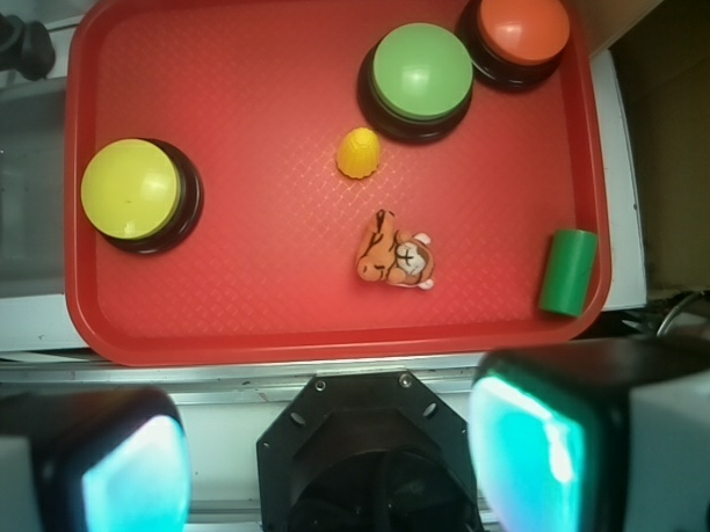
Operator: Depth of pixel (506,125) from the viewer? Tell me briefly.
Robot: The distance between the lens and pixel (506,125) is 0.298 m.
Operator: How far is pixel (100,212) from where the picture was taken? Tell me briefly.
Robot: From the lens, pixel (100,212) is about 0.243 m away.
Operator: Looking at this photo, what's the depth of the yellow button? Tell me briefly. Don't guess: give "skip" if it isn't shown.
Robot: Measured from the camera, the yellow button is 0.242 m away.
